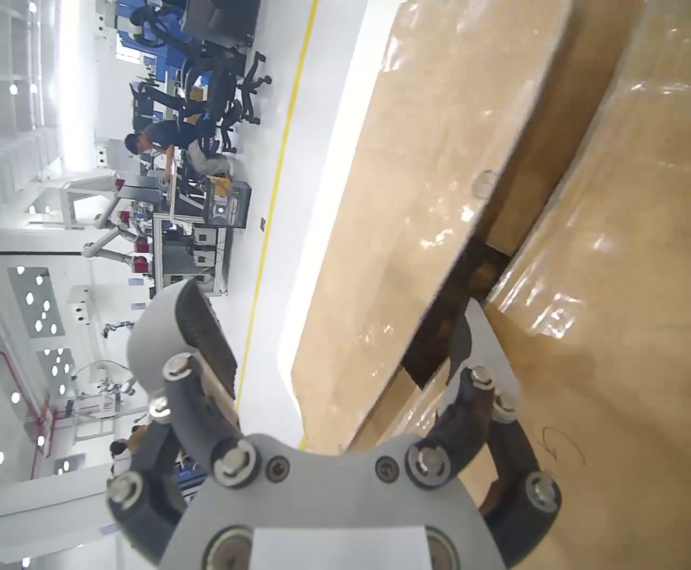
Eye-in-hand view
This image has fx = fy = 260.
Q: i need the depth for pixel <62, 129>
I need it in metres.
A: 4.128 m
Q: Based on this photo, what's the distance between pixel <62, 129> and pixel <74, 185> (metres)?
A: 1.040 m
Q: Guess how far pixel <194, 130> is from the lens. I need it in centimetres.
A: 272.3 cm
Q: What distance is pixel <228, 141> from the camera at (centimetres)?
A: 294.5 cm
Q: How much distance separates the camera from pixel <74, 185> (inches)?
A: 168.8 in
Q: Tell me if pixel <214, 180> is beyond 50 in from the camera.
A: Yes
